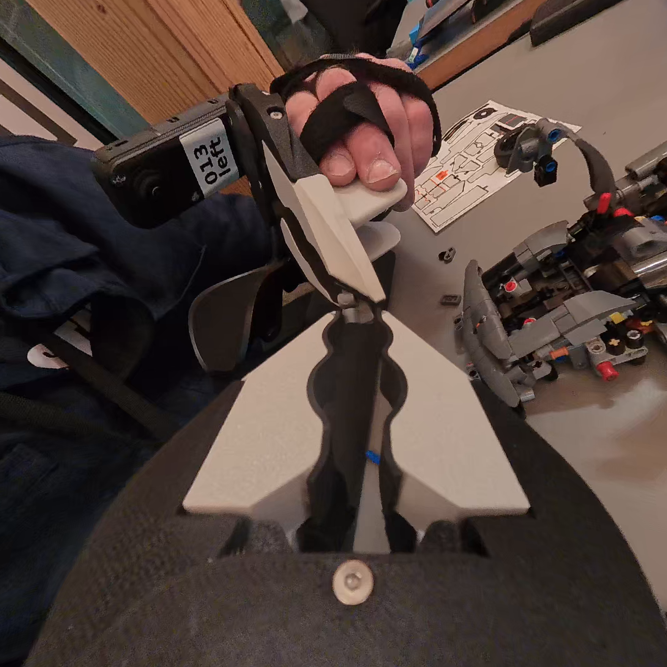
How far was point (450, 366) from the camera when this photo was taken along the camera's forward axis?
9.7 centimetres

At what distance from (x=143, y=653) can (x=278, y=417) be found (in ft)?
0.149

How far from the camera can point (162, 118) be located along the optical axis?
0.588 metres

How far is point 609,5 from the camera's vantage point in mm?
368

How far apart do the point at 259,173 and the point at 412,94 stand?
9.8cm

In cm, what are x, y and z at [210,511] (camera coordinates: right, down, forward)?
(-2.2, 3.3, 6.3)

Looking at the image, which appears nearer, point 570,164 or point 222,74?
point 570,164

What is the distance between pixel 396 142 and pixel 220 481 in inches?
7.60

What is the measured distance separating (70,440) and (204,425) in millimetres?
233

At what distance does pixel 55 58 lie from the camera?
2781mm

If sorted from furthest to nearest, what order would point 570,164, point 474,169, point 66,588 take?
1. point 474,169
2. point 570,164
3. point 66,588

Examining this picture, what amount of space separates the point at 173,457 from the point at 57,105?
2.578ft

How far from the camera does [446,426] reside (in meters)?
0.078

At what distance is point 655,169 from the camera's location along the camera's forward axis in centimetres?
17.9

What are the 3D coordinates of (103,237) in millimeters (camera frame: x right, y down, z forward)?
(-192, -79, 308)

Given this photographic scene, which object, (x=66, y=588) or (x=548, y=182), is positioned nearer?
(x=66, y=588)

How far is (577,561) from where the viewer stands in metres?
0.051

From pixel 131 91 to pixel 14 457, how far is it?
0.569 metres

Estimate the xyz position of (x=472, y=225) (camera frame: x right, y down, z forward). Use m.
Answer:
(0.131, -0.098, 0.312)

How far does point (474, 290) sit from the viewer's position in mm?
219

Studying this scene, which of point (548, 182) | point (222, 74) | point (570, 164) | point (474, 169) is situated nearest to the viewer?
point (548, 182)

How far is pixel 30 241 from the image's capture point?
10.69 inches

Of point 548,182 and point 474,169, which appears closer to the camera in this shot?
point 548,182
